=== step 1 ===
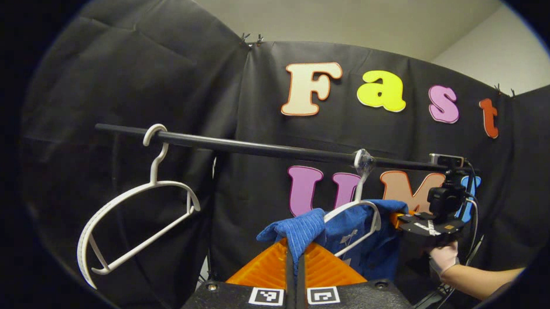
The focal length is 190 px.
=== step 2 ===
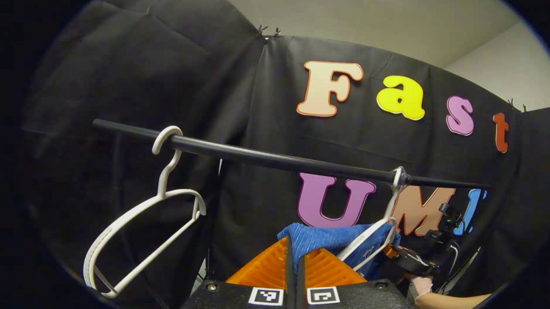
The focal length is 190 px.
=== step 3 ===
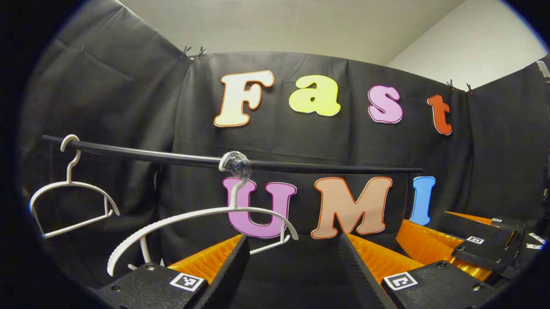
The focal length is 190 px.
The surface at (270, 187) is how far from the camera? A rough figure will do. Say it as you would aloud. Seventy-two centimetres.
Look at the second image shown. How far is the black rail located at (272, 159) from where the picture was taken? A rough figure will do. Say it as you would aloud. Twenty centimetres.
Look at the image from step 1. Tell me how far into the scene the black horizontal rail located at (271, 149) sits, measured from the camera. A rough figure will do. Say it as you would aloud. Twenty-four centimetres.
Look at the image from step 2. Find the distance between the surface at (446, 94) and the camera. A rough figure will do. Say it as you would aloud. Fifty-six centimetres.
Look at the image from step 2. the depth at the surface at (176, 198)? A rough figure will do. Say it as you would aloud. Sixty-two centimetres.
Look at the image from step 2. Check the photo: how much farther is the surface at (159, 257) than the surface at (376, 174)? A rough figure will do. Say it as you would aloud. Thirty-one centimetres.
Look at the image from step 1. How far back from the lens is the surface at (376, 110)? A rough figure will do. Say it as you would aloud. Sixty-nine centimetres.
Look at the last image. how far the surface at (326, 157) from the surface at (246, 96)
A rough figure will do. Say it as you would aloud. Forty-seven centimetres.
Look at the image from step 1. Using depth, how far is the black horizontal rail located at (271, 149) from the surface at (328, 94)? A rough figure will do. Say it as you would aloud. Sixty-four centimetres.
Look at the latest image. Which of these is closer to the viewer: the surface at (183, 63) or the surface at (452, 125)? The surface at (452, 125).
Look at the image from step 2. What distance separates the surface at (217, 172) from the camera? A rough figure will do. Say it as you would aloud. Eighty-three centimetres.
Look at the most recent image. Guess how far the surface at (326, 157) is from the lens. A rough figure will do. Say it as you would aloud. Seventy-one centimetres.
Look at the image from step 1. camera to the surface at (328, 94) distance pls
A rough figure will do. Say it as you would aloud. Seventy-six centimetres.
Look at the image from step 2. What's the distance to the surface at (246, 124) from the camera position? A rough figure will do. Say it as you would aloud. Eighty-three centimetres.
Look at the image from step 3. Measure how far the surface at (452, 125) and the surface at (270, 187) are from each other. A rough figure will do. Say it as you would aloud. One hundred one centimetres.
